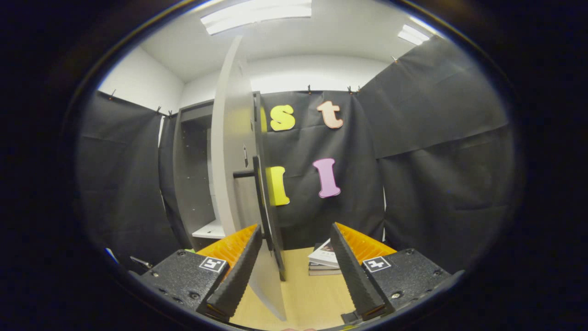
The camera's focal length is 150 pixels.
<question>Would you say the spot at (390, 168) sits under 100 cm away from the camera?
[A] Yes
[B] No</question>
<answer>[A] Yes</answer>
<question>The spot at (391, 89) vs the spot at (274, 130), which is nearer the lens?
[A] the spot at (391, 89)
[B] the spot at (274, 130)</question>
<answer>[A] the spot at (391, 89)</answer>
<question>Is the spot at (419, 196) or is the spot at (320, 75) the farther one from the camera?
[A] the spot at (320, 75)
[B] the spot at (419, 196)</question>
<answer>[A] the spot at (320, 75)</answer>
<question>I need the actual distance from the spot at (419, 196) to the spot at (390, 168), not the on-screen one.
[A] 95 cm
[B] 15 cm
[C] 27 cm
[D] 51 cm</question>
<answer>[C] 27 cm</answer>
